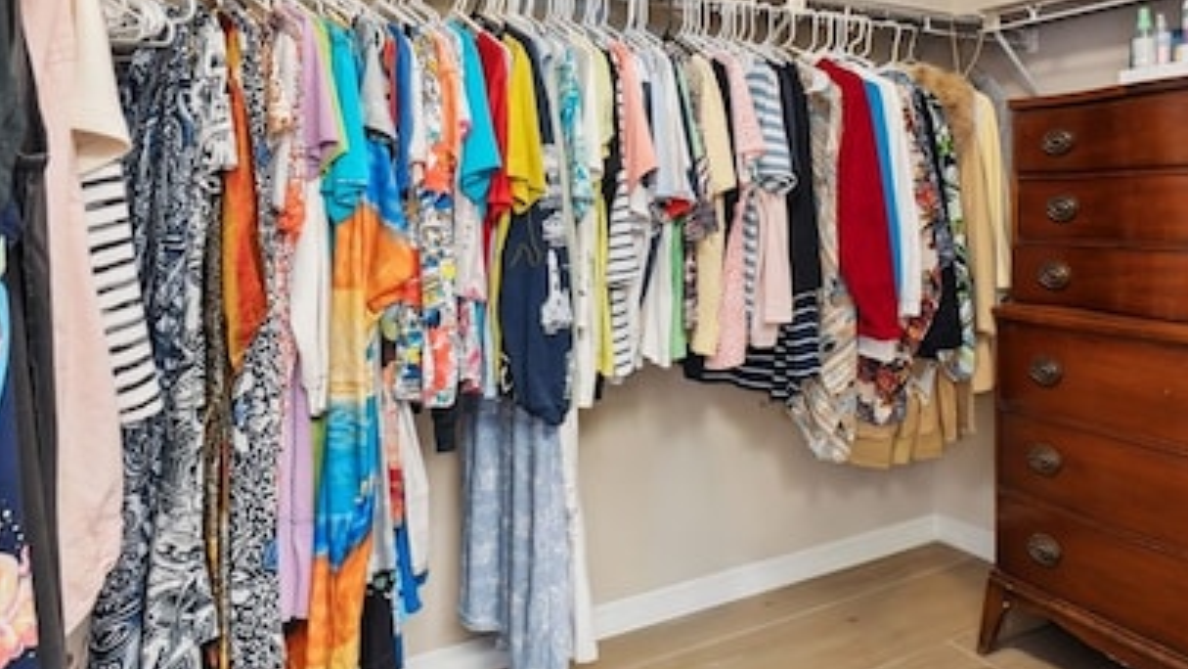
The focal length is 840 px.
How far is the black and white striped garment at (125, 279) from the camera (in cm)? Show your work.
Opposite edges: (99, 167), (140, 421)
Real size: about 34.4 cm
Apparent size = sqrt((140 - 99)^2 + (421 - 167)^2) = 257 px
Distance = focal length * real size / apparent size = 840 * 34.4 / 257 = 112.4 cm
